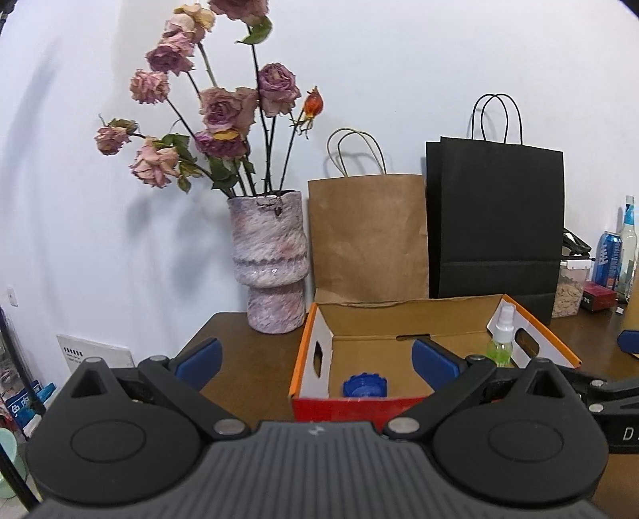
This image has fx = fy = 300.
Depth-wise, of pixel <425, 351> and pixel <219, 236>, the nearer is pixel <425, 351>.
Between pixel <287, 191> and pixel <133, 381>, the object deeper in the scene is pixel <287, 191>.
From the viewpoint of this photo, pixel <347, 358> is 17.3 inches away.
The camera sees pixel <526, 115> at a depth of 17.9 inches.
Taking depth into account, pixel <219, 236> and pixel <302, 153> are 9.6 inches apart.
